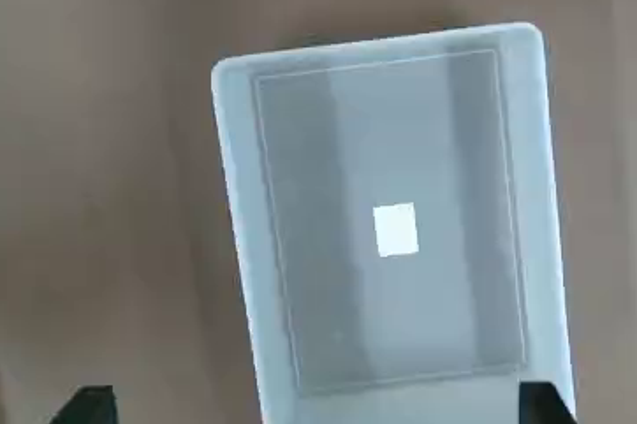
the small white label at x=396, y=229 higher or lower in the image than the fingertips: Higher.
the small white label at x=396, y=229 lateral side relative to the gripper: Right.
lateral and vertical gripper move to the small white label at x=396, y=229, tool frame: Right: 38 millimetres and down: 68 millimetres.
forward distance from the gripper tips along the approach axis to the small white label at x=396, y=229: 442 millimetres.
